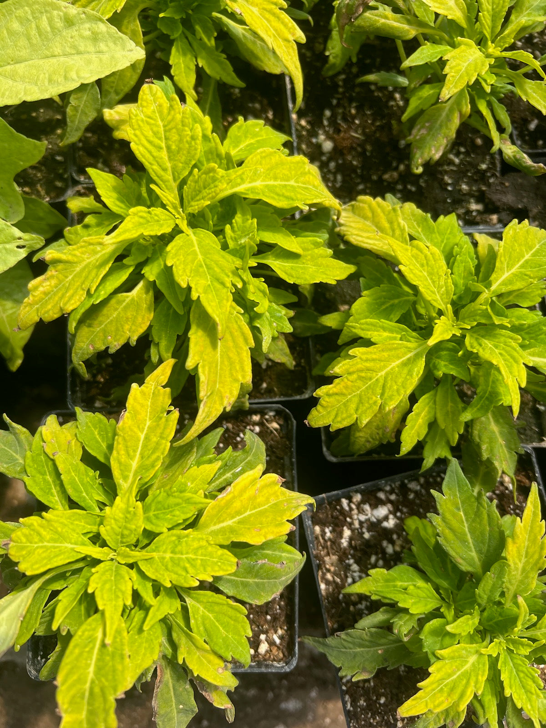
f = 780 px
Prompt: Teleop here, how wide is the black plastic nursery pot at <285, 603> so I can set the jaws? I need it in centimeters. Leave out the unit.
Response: 9.8

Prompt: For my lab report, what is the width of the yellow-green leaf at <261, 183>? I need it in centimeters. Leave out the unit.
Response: 1.6

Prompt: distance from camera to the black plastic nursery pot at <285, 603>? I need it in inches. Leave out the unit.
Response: 11.3

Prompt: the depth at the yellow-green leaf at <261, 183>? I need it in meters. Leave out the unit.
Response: 0.241

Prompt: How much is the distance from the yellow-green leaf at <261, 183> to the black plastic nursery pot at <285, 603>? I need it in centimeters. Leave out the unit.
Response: 15.1

